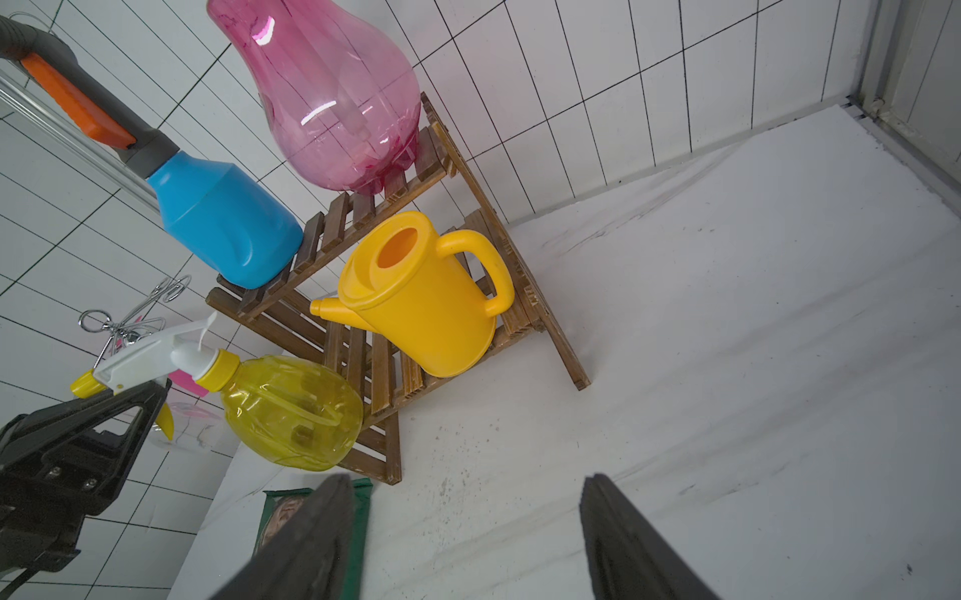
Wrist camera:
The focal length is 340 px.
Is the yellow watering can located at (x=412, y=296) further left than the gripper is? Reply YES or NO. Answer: YES
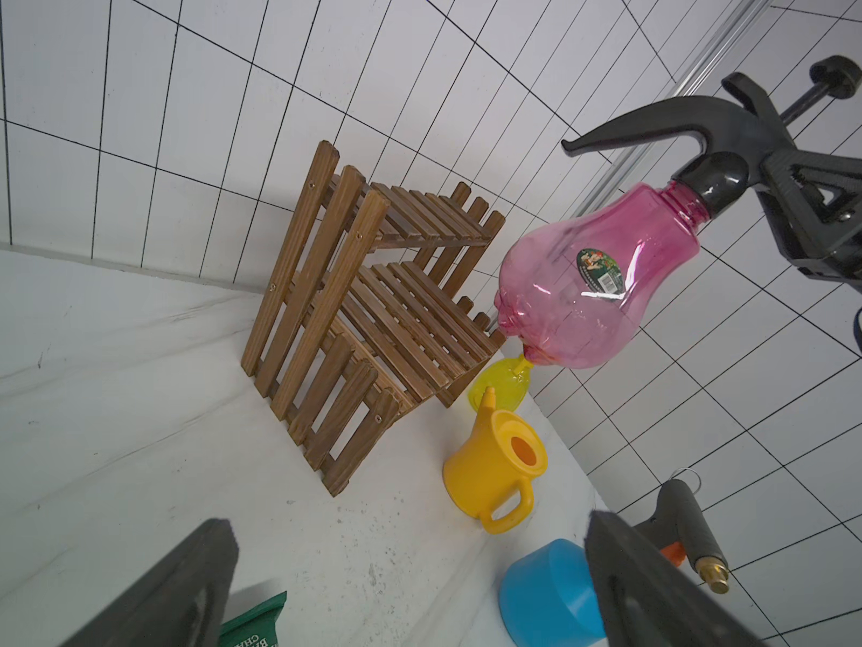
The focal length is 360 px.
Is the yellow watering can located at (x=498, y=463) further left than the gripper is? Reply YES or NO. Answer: NO
